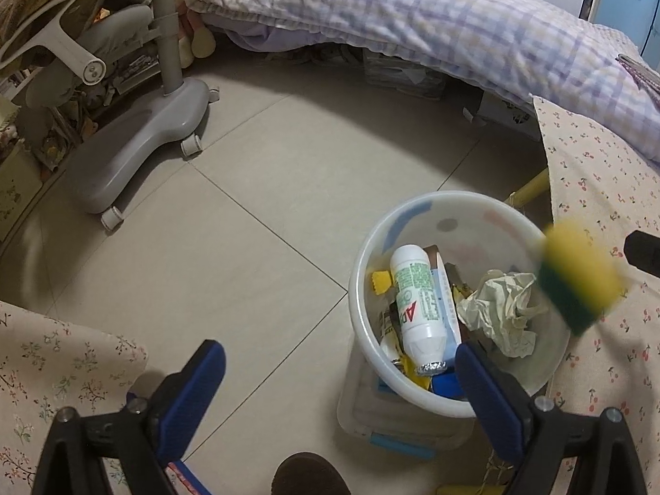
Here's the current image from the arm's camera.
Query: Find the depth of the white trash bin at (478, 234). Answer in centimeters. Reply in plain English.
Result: Seen from the camera, the white trash bin at (478, 234) lies at a depth of 26.6 centimeters.
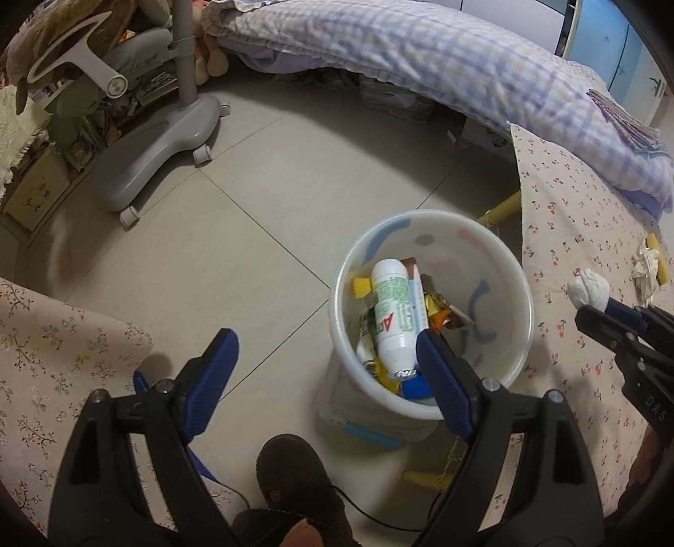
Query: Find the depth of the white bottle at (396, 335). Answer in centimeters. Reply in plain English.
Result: Seen from the camera, the white bottle at (396, 335) lies at a depth of 20.6 centimeters.
